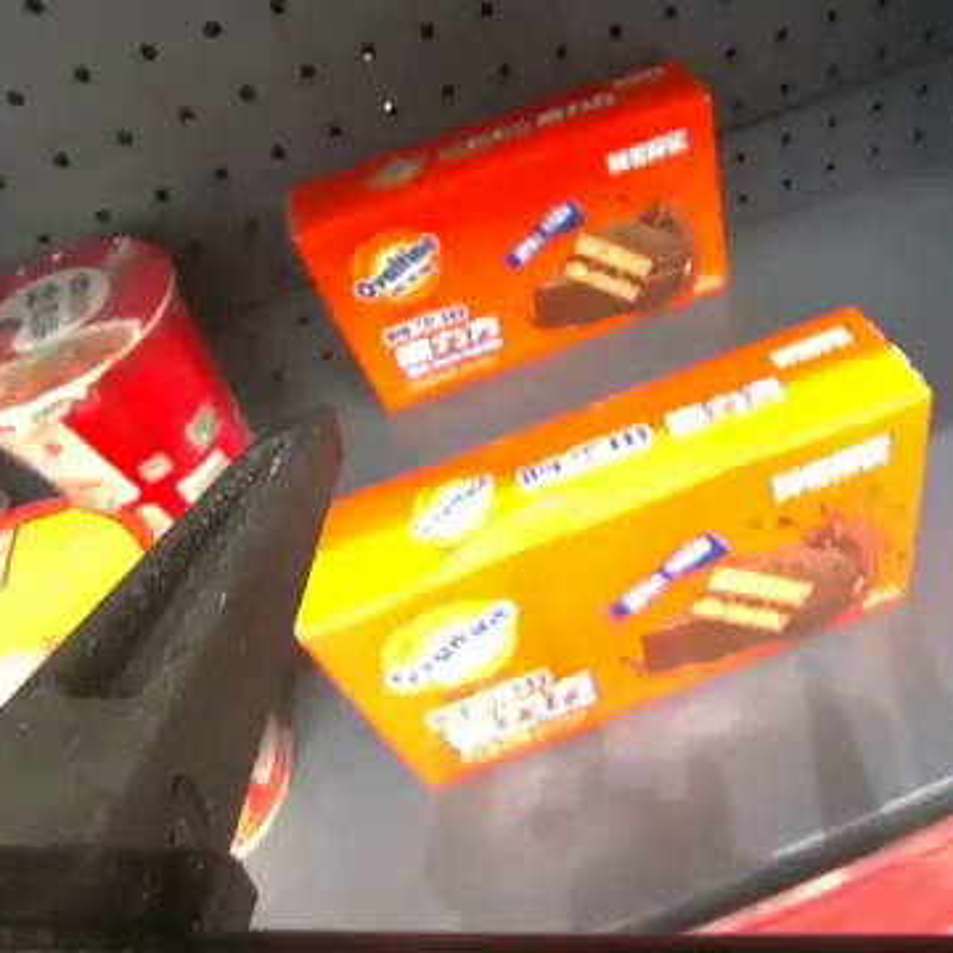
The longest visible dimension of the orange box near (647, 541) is 171 millimetres.
